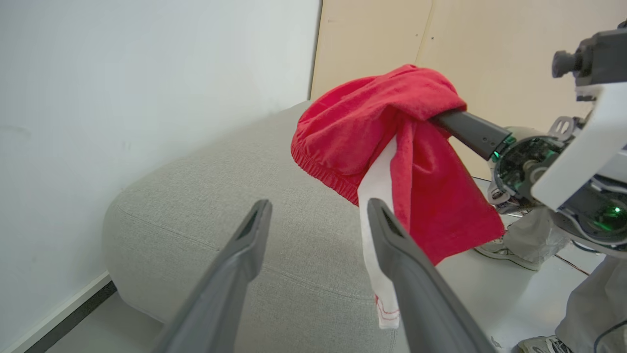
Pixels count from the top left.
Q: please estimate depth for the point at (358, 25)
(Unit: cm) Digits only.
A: 125.1
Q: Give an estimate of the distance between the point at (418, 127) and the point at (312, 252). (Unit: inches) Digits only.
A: 9.5
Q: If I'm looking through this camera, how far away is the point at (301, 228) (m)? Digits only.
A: 0.390
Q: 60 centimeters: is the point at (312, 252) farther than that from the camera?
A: no
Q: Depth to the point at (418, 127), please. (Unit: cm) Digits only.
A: 18.9
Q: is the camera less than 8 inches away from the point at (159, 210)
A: no
